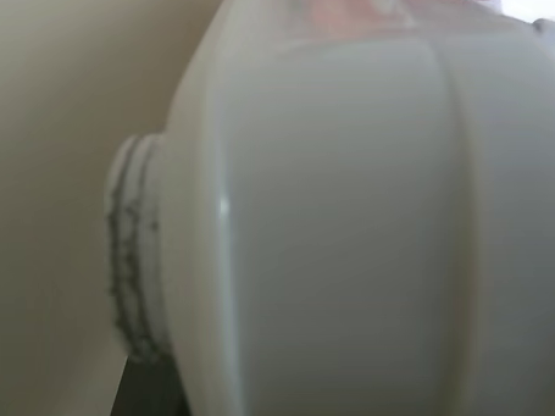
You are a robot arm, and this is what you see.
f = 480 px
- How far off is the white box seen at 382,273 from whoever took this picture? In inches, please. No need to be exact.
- 2 inches
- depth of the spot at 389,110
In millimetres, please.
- 53 millimetres
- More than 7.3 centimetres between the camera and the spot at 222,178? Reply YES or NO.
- NO
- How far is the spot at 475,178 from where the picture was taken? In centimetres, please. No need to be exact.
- 5 centimetres
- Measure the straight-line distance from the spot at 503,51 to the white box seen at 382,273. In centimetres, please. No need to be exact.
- 3 centimetres
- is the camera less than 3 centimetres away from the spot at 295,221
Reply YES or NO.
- NO
